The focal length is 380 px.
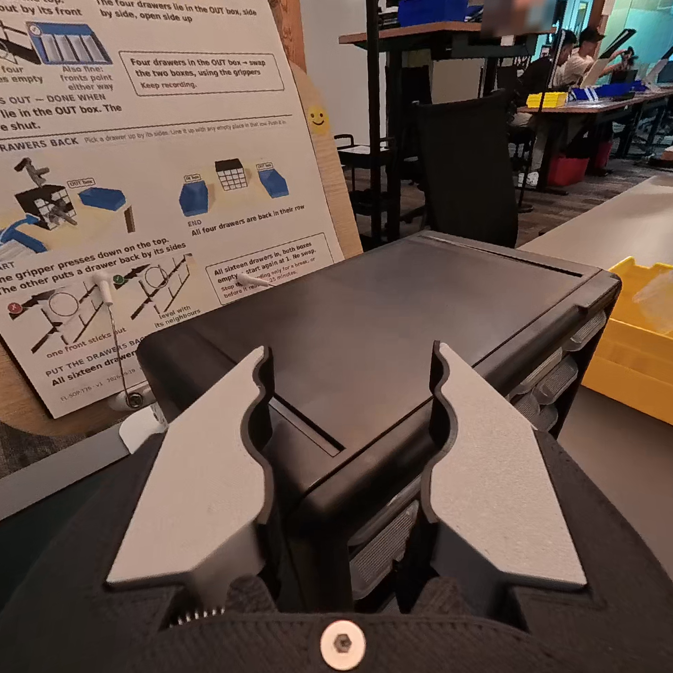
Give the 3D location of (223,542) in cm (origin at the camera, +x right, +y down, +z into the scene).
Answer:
(-2.0, 3.7, 6.4)

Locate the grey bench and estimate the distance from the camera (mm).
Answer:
(667, 541), 290 mm

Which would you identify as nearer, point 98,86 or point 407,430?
point 407,430

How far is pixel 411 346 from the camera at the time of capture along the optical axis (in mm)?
187

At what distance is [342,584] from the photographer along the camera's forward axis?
132mm

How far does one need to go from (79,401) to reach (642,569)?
0.32 m

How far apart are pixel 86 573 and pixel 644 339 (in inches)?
19.52

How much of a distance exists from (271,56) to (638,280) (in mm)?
547

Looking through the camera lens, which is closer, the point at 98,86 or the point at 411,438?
the point at 411,438

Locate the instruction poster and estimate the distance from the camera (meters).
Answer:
(88,124), 0.286 meters

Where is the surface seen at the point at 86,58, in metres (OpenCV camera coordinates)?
(-0.164, -0.180, 0.288)

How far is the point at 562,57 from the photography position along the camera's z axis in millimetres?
4371

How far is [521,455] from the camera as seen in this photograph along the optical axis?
8.0 cm

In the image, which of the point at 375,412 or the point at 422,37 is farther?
the point at 422,37

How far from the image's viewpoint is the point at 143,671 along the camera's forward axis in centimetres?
4.4

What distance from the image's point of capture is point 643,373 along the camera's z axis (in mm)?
402

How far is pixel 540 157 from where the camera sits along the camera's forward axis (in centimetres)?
421.7

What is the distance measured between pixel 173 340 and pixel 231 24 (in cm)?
28.6

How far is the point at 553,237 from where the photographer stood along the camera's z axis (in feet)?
3.35
